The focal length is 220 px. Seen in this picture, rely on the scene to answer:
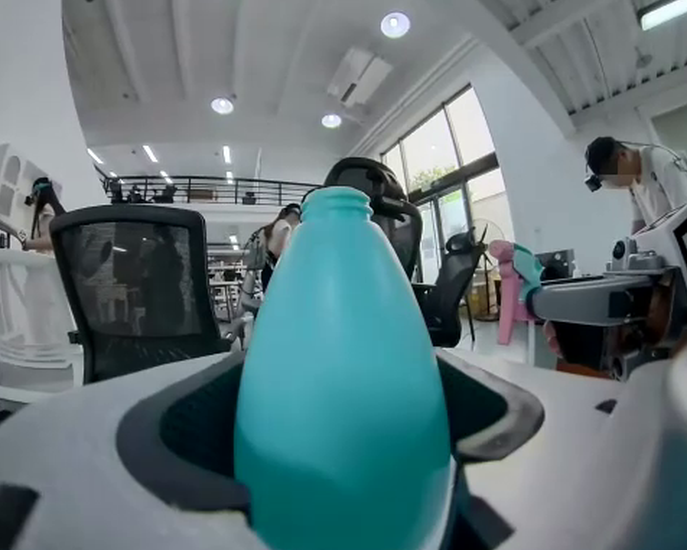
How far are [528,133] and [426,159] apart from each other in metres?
2.641

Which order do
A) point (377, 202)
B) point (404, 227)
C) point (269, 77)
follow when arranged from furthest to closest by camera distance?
point (269, 77) > point (404, 227) > point (377, 202)

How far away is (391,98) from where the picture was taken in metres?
4.085

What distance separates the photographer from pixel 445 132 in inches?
154.98

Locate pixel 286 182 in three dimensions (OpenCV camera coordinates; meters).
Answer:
(-1.593, -2.553, 5.550)

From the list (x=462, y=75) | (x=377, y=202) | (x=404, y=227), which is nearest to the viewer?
(x=377, y=202)

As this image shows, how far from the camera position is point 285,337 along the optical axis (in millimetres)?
80

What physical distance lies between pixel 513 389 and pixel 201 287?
575 millimetres

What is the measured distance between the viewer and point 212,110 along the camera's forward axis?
3.792 meters

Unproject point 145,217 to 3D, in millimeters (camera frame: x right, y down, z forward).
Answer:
(-431, -112, 358)

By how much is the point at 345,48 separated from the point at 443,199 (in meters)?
3.850

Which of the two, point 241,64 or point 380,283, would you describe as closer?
point 380,283

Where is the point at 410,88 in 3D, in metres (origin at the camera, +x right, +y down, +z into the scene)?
(1.480, -3.923, 3.525)

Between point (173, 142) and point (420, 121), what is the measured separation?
20.163 ft

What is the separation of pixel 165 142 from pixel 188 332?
19.742 feet

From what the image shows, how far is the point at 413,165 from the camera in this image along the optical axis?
5.051 meters

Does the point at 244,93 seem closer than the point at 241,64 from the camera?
No

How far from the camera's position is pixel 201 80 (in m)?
2.976

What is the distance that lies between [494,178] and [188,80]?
6563mm

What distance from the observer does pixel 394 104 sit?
159.70 inches

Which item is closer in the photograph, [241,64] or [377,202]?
[377,202]

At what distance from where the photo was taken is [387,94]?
4.183 meters

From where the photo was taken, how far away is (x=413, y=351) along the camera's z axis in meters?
0.082
